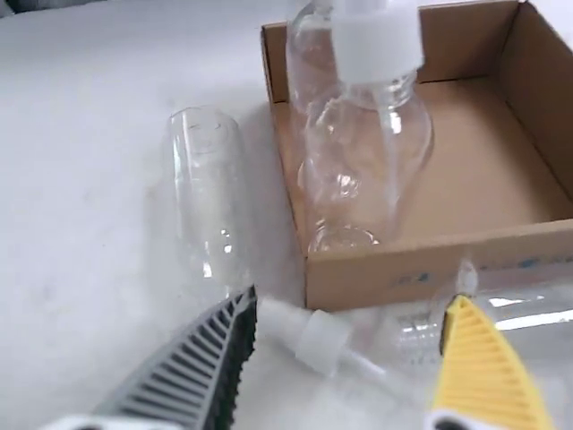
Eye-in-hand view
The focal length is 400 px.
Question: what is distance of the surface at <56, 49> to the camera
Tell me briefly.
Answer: About 29.6 cm from the camera.

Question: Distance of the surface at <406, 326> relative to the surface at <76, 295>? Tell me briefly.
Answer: That's roughly 15.9 cm.

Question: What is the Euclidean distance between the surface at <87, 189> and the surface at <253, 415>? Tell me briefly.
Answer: Close to 15.3 cm.

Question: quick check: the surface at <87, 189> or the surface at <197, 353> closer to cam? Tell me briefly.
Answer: It's the surface at <197, 353>.

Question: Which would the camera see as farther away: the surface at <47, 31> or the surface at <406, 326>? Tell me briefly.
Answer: The surface at <47, 31>, by depth.

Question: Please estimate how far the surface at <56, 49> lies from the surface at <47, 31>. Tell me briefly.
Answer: Just about 2.8 cm.

